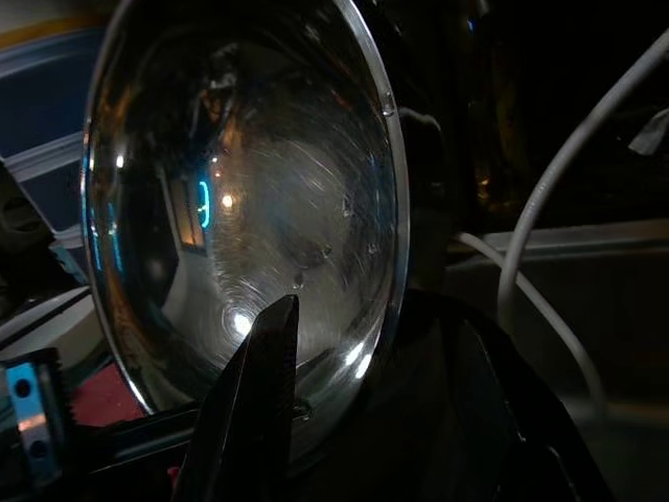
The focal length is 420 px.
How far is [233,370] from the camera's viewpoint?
7.7 centimetres

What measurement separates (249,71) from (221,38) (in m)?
0.014

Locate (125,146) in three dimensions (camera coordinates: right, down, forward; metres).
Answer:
(-0.095, -0.044, 0.192)

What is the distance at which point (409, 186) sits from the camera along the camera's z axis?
0.268ft

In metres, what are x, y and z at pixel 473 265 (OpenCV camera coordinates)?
(0.139, 0.021, 0.419)

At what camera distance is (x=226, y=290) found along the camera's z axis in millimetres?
184

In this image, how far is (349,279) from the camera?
13.7 cm

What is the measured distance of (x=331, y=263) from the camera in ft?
0.474

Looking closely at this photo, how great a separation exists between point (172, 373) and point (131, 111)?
117 mm

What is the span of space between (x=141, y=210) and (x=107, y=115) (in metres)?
0.044

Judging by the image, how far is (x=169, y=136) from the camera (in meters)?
0.187

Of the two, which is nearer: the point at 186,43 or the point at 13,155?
the point at 186,43

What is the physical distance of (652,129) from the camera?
1.159ft

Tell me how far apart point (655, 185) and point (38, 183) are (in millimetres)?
675

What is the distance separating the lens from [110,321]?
0.198m

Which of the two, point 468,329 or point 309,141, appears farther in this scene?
point 309,141

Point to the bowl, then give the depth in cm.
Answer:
[240,210], 17.2 cm

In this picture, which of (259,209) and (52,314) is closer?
(259,209)
